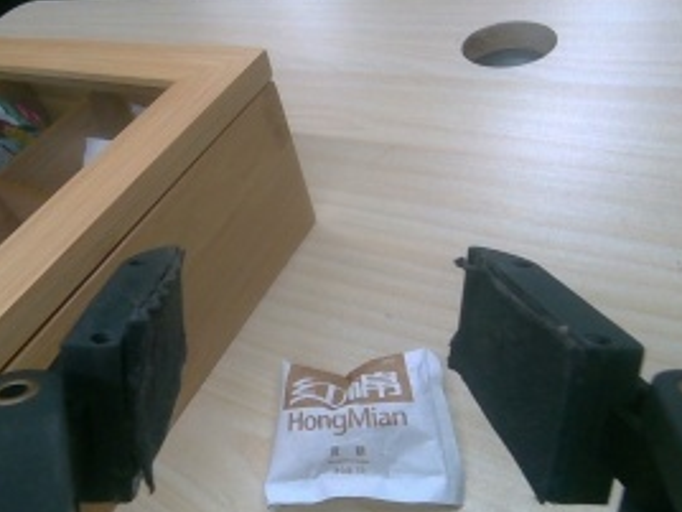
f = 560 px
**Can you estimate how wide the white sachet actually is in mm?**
53

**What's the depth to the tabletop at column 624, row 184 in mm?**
222

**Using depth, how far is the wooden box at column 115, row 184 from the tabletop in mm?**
198

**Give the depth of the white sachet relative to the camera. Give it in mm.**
167

